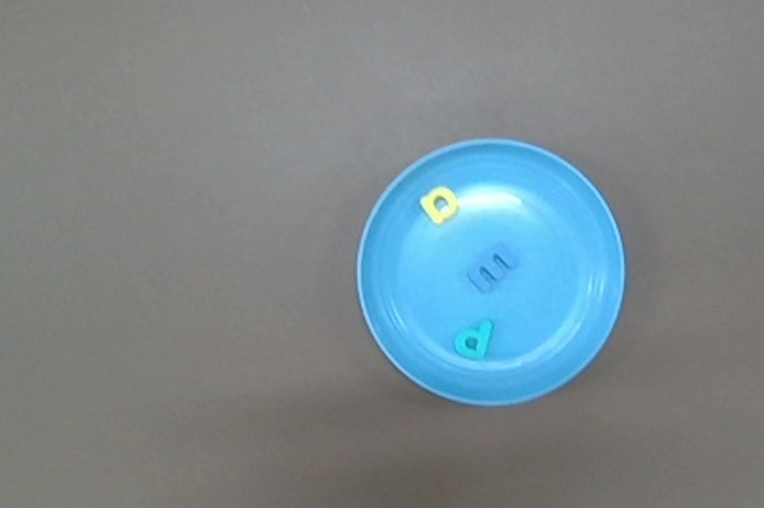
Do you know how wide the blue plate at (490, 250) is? 198 mm
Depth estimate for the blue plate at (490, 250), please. 557 mm
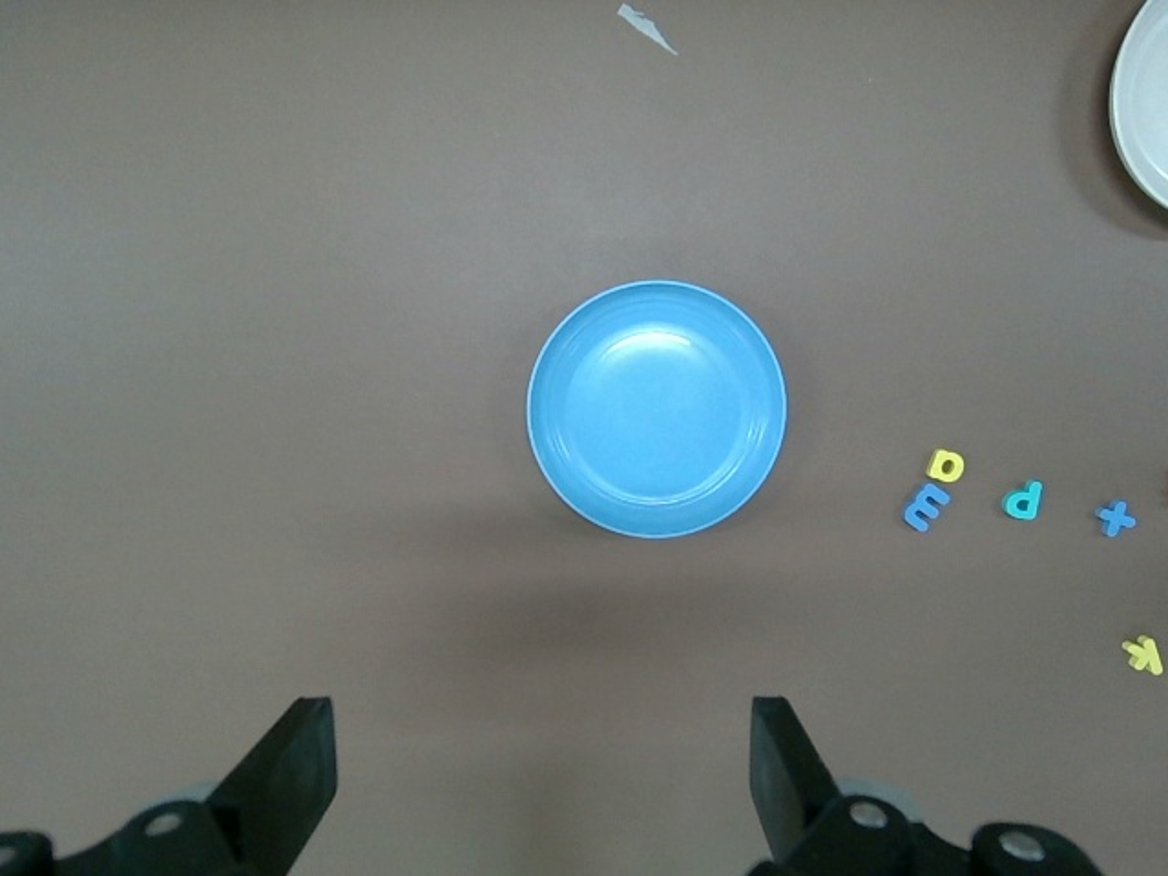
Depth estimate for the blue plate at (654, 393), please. 556 mm
